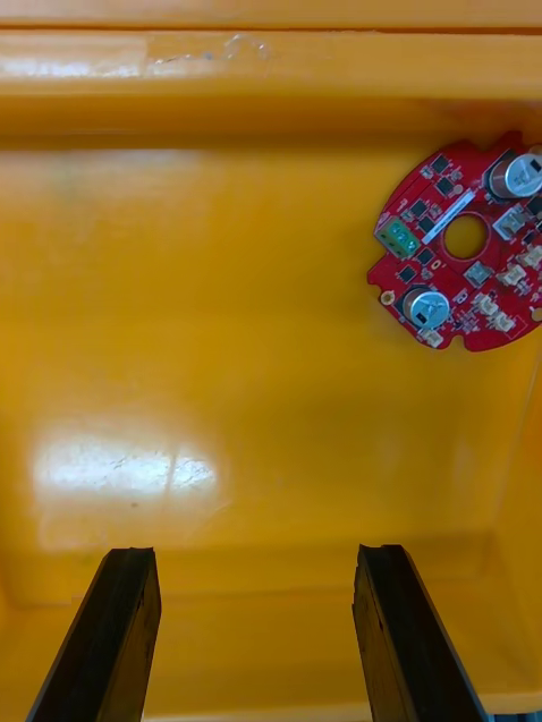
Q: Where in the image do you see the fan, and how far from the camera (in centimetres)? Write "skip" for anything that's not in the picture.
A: skip
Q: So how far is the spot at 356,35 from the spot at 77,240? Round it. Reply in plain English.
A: The direct distance between the spot at 356,35 and the spot at 77,240 works out to 13cm.
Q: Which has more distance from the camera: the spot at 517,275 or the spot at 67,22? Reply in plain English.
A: Comparing the spot at 517,275 and the spot at 67,22, the more distant object is the spot at 517,275.
